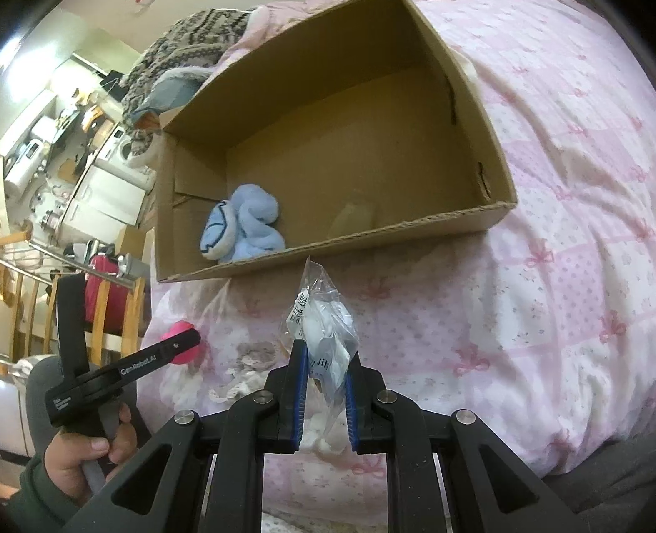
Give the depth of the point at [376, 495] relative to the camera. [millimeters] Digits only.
117
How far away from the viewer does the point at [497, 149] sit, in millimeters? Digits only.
86
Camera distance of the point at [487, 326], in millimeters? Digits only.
139
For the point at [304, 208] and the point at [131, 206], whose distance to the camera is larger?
point at [131, 206]
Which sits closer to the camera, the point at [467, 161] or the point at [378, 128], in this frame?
point at [467, 161]
